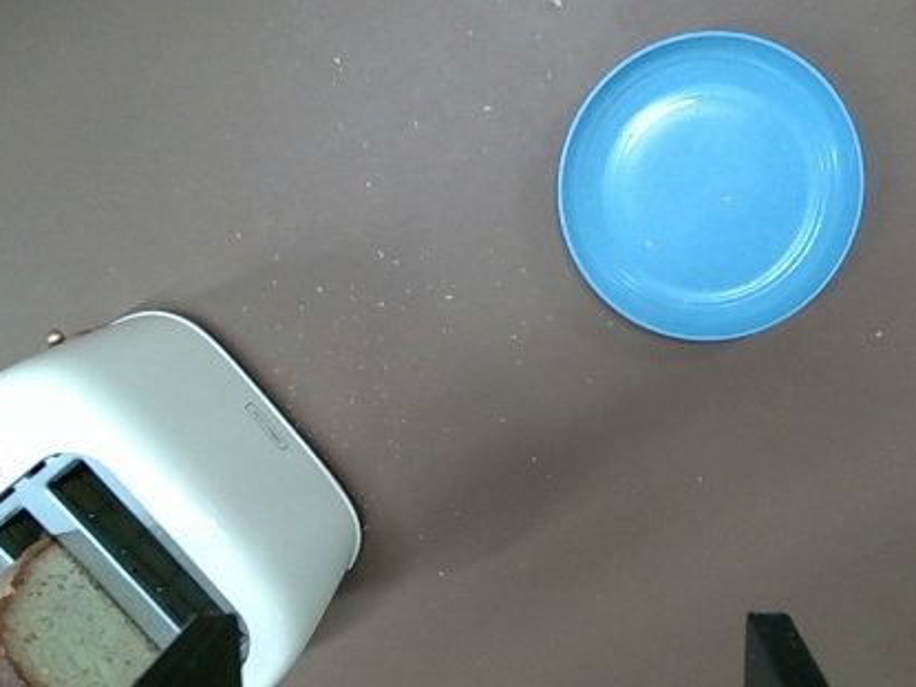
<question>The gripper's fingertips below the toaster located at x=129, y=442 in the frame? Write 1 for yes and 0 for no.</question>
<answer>1.</answer>
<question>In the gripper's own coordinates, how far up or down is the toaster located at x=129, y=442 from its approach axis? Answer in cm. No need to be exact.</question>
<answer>Move 3 cm down.</answer>
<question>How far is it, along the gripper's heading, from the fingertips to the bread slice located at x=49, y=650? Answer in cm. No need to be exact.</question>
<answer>22 cm in the pointing direction.</answer>
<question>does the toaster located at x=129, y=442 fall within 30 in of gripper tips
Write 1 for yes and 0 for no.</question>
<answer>1</answer>
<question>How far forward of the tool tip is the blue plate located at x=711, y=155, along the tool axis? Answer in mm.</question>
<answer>It's 410 mm.</answer>
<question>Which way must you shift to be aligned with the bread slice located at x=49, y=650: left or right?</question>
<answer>For the bread slice located at x=49, y=650, it's left.</answer>
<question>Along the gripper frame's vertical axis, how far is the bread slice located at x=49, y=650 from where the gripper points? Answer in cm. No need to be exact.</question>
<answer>It's 12 cm down in the gripper's frame.</answer>
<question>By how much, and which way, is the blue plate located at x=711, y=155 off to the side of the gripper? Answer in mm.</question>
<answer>Looks like 116 mm right.</answer>
